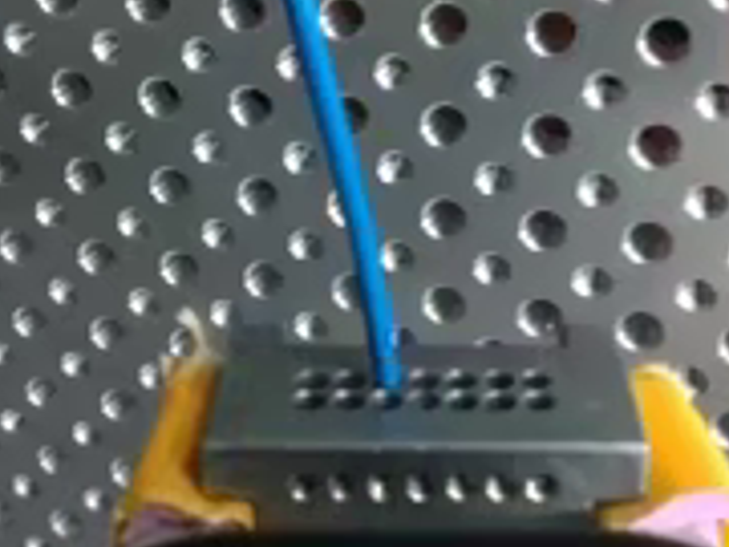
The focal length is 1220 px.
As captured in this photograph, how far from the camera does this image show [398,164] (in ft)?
0.80

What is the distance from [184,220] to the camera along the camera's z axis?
263 mm

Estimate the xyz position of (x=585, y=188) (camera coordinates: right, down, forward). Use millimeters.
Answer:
(42, -16, 232)

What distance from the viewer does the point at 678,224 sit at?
22.8 centimetres

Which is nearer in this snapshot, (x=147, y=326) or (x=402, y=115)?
(x=402, y=115)

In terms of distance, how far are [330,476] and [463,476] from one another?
0.01 metres

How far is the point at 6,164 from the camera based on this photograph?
273 millimetres

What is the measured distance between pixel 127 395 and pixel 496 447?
201mm

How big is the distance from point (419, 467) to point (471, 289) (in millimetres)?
142

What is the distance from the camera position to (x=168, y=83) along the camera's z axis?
0.25 metres

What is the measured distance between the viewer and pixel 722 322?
235 millimetres

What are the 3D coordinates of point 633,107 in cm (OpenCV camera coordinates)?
(4.9, -3.0, 22.0)

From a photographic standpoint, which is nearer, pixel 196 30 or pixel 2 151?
pixel 196 30

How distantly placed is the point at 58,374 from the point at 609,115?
0.15 meters

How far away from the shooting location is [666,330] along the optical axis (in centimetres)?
24.0

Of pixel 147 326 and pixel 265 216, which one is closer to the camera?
pixel 265 216

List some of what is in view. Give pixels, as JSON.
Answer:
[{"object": "grey connector", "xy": [427, 411]}, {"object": "blue cable", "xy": [326, 54]}]

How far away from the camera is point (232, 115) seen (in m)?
0.25
